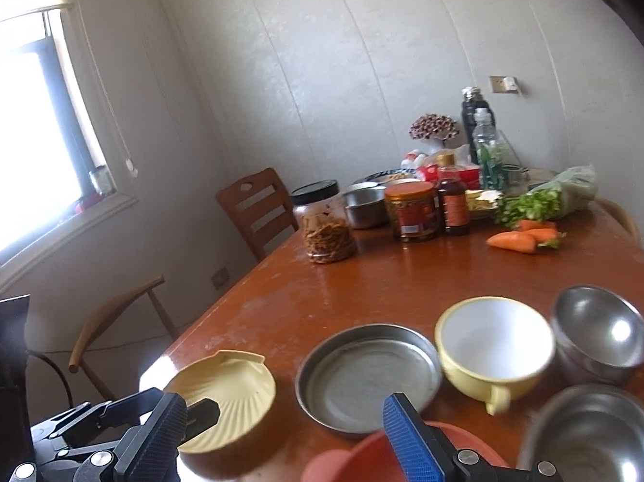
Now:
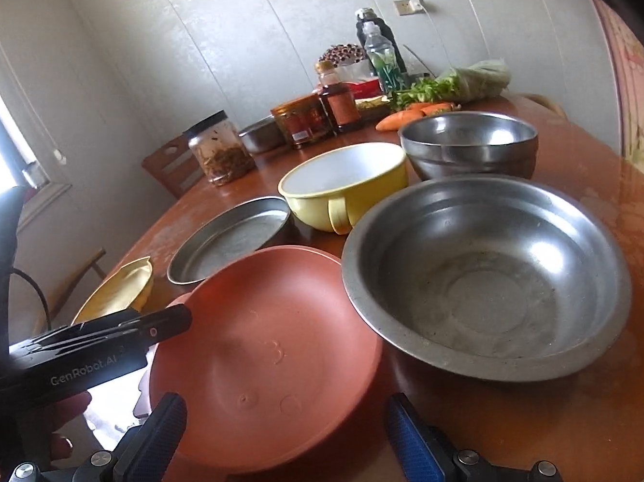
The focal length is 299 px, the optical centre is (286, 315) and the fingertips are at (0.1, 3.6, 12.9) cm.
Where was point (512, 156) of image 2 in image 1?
[632, 374]
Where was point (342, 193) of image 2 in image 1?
[507, 384]
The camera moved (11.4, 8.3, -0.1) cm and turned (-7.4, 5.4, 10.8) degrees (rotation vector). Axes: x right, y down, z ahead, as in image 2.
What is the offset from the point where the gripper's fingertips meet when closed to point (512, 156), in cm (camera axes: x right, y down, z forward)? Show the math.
Same point in image 1: (632, 374)
Lens distortion: too large to triangulate
Depth by eye ≈ 13.1 cm
Right of the camera ≈ 14.7 cm
Down from the camera ≈ -10.4 cm
Offset = (right, down, depth) - fingertips = (14.7, -10.4, 13.1) - (0.1, 3.6, 12.9) = (14.6, -14.0, 0.2) cm
Between the fingers? no
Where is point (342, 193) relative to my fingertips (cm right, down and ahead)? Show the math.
Same point in image 1: (507, 384)
Lens distortion: too large to triangulate
Depth by eye ≈ 19.2 cm
Right of the camera ≈ 3.8 cm
Down from the camera ≈ -8.5 cm
Offset = (right, down, depth) - fingertips = (3.8, -8.5, 19.2) - (0.1, 3.6, 12.9) = (3.7, -12.1, 6.3) cm
Between the fingers? no
